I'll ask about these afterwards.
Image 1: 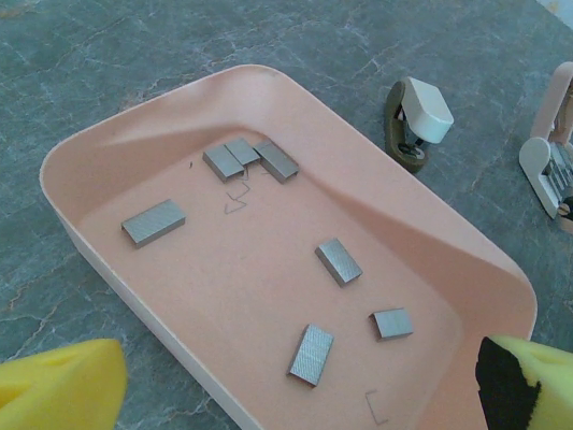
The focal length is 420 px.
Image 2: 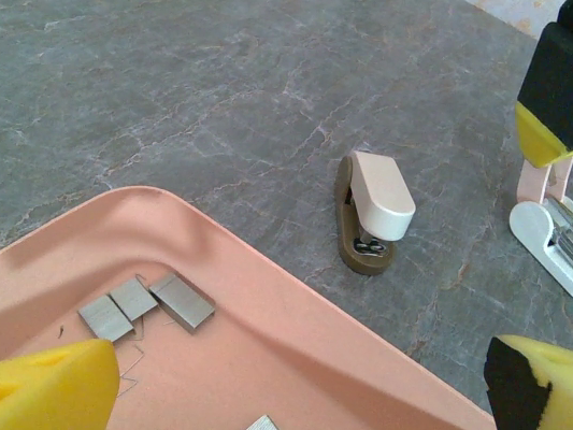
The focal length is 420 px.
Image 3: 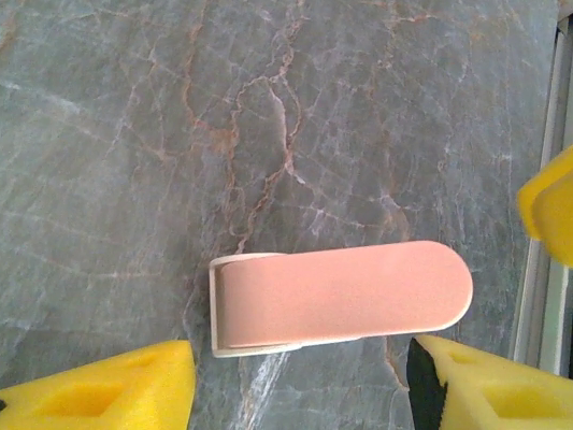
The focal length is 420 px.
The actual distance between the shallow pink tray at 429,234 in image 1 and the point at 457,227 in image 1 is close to 15 mm.
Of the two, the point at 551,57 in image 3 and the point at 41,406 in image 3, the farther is the point at 551,57 in image 3.
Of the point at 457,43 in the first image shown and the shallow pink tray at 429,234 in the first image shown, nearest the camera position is the shallow pink tray at 429,234 in the first image shown.
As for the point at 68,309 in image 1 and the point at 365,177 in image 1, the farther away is the point at 365,177 in image 1.
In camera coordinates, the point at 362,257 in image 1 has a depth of 219 mm.
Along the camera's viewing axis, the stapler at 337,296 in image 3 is 114 mm out.
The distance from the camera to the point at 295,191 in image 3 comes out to 162 mm.
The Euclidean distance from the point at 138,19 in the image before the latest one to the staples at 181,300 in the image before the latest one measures 264 mm.
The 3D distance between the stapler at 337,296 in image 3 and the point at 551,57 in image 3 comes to 325 mm.
